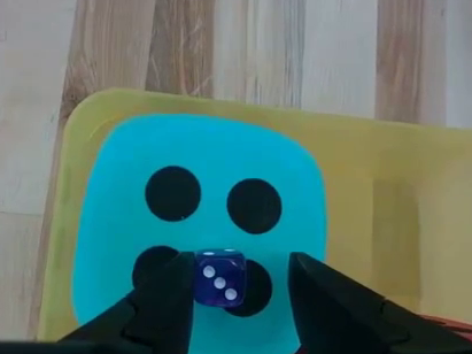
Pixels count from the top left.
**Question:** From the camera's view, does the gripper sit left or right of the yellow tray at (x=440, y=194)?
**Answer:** left

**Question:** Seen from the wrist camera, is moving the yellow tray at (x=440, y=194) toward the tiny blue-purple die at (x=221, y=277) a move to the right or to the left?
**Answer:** left

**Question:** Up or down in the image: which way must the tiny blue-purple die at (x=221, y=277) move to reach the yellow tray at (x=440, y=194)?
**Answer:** up

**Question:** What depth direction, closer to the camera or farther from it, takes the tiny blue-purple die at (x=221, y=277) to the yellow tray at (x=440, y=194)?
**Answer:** farther

